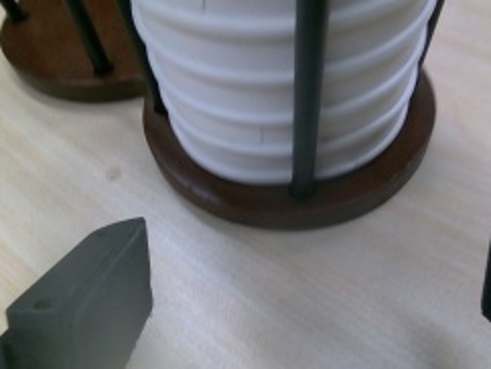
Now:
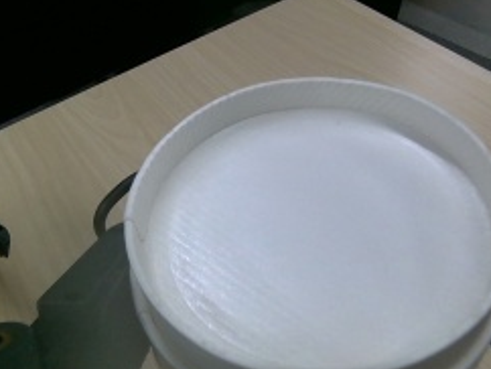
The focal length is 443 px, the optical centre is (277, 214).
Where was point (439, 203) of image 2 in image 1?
out of view
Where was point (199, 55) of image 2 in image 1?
out of view
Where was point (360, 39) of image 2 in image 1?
out of view
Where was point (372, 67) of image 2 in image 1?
out of view
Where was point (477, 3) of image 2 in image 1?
out of view
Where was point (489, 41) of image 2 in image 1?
out of view
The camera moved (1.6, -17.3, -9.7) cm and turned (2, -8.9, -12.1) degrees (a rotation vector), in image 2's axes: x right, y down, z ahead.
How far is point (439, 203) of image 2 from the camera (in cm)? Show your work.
Match in image 1: out of view, so can't triangulate
Depth by eye ≈ 7.7 cm
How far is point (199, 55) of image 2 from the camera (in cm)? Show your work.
Match in image 1: out of view, so can't triangulate
Depth by eye ≈ 53.2 cm
